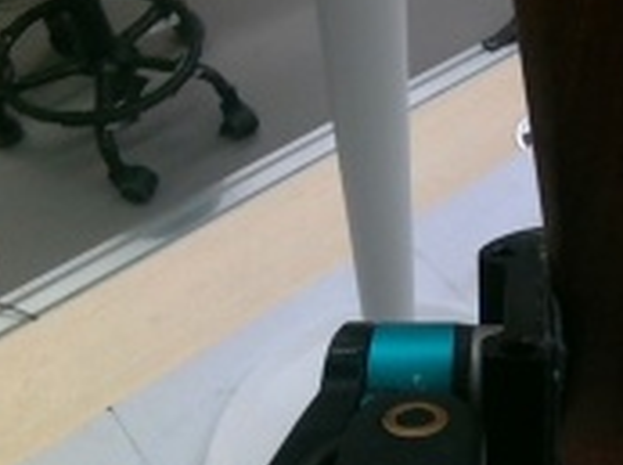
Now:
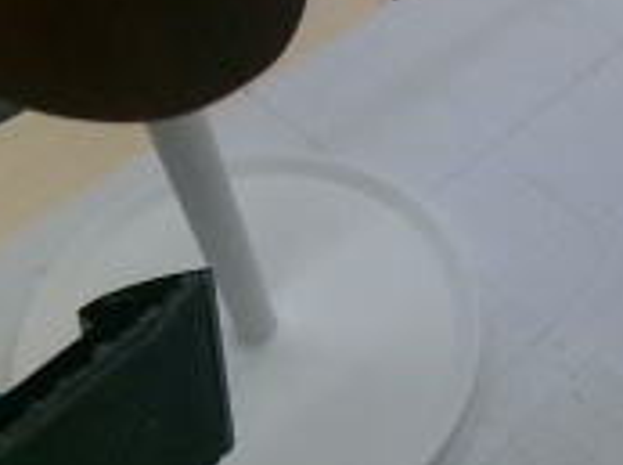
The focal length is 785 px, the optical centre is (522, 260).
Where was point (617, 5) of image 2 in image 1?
out of view
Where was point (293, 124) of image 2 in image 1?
[435, 267]
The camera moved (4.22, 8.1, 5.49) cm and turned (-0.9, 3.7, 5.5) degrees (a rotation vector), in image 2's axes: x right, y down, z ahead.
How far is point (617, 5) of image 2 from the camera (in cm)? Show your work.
Match in image 1: out of view, so can't triangulate
Estimated depth ≈ 53.0 cm
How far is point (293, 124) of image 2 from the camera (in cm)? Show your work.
Match in image 1: (435, 267)
Lens distortion: small
Corrected for the turn = (435, 267) rotated by (0.9, -3.7, -5.5) degrees = (384, 266)
Shift in y = 266 - 124 = 142 px
Pixels from centre = 266 - 260 = 6 px
Depth = (focal length × move down - pixels from centre × move ahead) / shift = (785 × 8.1 - 6 × 5.49) / 142 = (6358.5 - 32.94) / 142 = 6325.56 / 142 = 44.5 cm
